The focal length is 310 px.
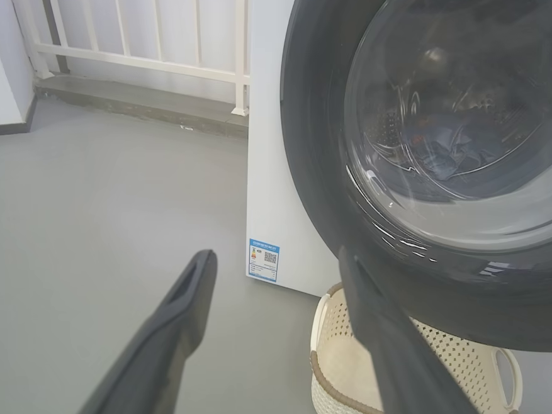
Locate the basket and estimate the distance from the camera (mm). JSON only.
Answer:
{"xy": [337, 360], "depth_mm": 555}

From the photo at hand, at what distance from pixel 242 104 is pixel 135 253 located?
595mm

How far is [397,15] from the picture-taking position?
0.355 meters

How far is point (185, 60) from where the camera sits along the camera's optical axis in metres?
1.116

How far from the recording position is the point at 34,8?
1211 millimetres

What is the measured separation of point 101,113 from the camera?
4.378 feet

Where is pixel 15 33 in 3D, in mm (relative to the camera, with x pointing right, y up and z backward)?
(-1036, 693, -1192)

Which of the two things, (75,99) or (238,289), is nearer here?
(238,289)

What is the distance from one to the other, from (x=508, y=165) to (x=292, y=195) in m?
0.326

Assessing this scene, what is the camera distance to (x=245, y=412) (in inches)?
18.84

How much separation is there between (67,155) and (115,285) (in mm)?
642

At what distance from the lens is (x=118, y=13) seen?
3.622ft

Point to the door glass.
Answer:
(450, 155)

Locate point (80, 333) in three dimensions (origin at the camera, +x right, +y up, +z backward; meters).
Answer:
(-0.357, -0.233, -0.571)

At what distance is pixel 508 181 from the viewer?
0.426 m

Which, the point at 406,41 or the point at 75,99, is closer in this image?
the point at 406,41

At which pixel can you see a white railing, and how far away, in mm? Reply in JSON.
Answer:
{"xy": [138, 62], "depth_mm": 1190}

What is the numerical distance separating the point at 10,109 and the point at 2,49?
0.211m

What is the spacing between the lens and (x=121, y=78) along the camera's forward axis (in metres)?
1.344

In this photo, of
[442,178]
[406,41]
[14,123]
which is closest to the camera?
[406,41]
